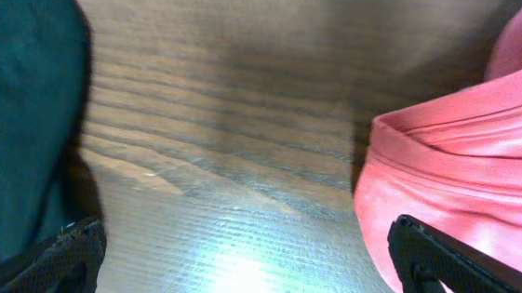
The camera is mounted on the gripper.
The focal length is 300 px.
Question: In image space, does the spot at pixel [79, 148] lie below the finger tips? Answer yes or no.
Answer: No.

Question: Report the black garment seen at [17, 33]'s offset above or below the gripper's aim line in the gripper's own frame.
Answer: Up by 1.5 in.

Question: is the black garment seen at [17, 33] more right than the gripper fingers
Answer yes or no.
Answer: No

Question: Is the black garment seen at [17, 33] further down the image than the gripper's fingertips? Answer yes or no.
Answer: No.

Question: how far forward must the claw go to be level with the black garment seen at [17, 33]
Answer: Roughly 5.4 in.

